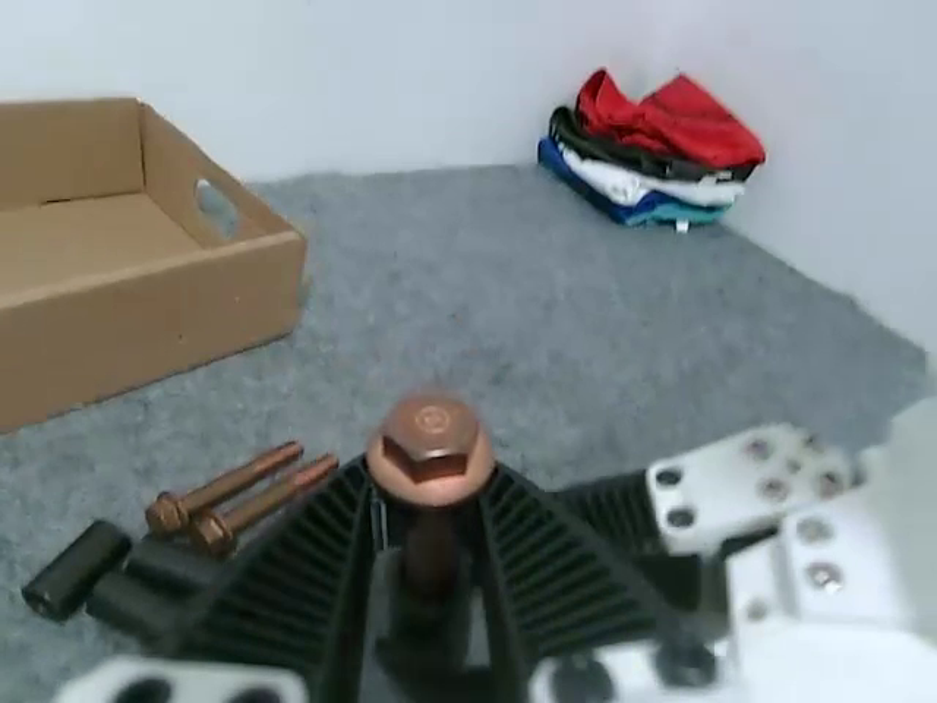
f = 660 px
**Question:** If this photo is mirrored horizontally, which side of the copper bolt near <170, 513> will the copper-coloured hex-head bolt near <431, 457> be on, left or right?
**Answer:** Left.

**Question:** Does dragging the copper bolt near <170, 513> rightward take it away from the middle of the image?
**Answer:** No.

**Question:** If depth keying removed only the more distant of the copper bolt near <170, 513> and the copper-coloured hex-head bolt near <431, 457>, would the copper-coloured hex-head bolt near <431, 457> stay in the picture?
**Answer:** Yes.

